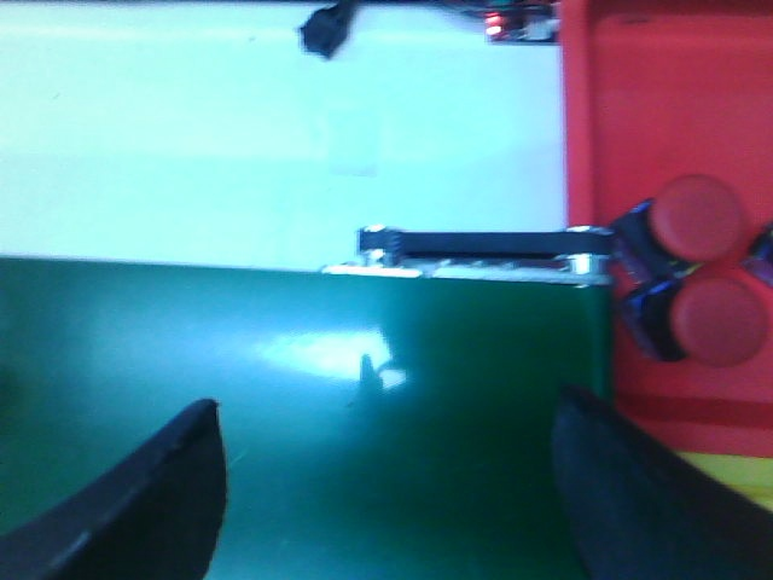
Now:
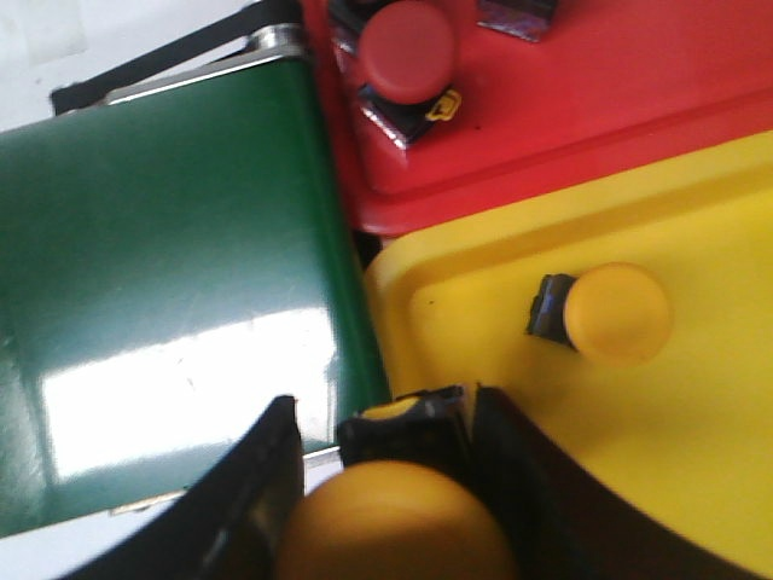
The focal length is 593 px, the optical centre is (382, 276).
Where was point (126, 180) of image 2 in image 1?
[427, 347]
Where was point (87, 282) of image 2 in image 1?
[370, 425]
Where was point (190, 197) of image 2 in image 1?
[478, 380]
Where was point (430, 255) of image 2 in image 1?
hidden
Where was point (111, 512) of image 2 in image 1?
out of view
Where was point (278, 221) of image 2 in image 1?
hidden
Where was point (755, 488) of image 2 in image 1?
out of view
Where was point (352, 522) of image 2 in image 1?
out of view
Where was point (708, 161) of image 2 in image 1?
out of view
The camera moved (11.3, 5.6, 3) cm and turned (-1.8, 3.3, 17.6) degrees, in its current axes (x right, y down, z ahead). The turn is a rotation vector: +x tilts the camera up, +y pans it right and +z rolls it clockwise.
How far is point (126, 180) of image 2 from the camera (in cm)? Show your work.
Same point in image 1: (427, 347)
Lens distortion: small
With the camera's turn undone = (427, 347) rotated by (1.8, -3.3, -17.6) degrees = (410, 317)
Parallax in x = 410 - 126 = 284 px
Pixels from centre = 410 - 382 = 28 px
Depth = (focal length * move right - pixels from centre * move ahead) / parallax = (593 * 11.3 - 28 * 3) / 284 = (6700.9 - 84) / 284 = 6616.9 / 284 = 23.3 cm
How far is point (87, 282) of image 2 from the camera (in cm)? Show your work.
Same point in image 1: (370, 425)
Lens distortion: small
With the camera's turn undone = (370, 425) rotated by (1.8, -3.3, -17.6) degrees = (379, 408)
Parallax in x = 379 - 87 = 292 px
Pixels from centre = 379 - 382 = -3 px
Depth = (focal length * move right - pixels from centre * move ahead) / parallax = (593 * 11.3 - (-3) * 3) / 292 = (6700.9 - (-9)) / 292 = 6709.9 / 292 = 23.0 cm
